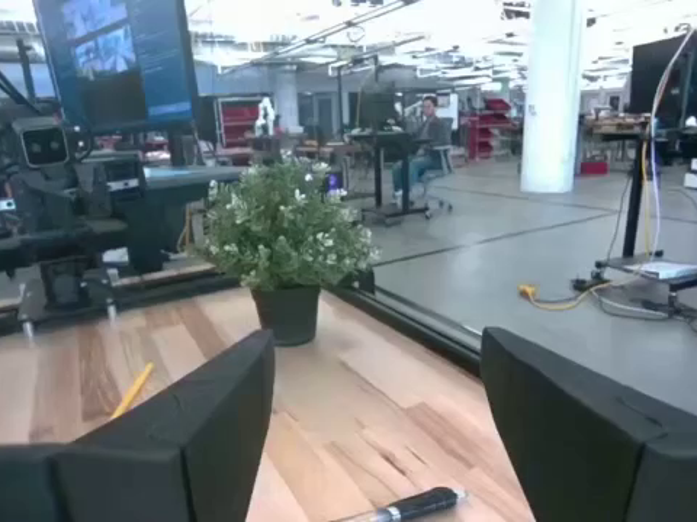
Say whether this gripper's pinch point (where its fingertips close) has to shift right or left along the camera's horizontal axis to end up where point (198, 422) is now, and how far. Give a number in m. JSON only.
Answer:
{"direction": "left", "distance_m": 0.027}

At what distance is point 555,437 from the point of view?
7.7 cm

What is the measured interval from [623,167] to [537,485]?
7300mm

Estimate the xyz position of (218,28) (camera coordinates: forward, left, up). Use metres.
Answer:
(4.545, 1.275, 2.281)

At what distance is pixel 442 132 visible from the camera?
5180 millimetres

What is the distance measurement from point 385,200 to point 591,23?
258.6 cm

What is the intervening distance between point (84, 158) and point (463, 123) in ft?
17.435

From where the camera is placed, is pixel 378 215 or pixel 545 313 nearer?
pixel 545 313

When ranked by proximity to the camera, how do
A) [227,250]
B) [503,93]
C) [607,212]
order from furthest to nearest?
[503,93]
[607,212]
[227,250]

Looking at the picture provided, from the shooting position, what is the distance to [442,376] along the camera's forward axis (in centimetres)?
48.6

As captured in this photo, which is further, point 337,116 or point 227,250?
point 337,116

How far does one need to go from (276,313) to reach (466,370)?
0.220 meters

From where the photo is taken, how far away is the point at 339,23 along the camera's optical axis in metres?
4.785

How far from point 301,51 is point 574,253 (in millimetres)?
3260

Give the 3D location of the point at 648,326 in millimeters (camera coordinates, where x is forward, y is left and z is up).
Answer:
(2530, -1587, -350)

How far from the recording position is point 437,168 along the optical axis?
17.373 ft

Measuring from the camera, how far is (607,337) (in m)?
2.442

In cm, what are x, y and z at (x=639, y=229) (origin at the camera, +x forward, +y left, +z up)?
(360.7, -219.4, 23.6)

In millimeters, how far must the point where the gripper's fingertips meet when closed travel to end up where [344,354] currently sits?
439

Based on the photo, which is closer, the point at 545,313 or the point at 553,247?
the point at 545,313

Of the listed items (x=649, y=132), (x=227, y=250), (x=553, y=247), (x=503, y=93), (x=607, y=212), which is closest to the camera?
(x=227, y=250)

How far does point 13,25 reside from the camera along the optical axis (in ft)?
12.534

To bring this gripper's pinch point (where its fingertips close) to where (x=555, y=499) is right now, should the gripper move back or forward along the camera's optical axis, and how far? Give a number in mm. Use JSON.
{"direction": "back", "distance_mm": 32}

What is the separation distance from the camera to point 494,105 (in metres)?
5.376

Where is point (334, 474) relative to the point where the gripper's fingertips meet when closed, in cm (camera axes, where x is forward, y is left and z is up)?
(24.5, 1.7, -14.3)

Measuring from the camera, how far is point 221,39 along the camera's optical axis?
15.031ft

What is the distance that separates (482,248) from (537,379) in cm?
414.3
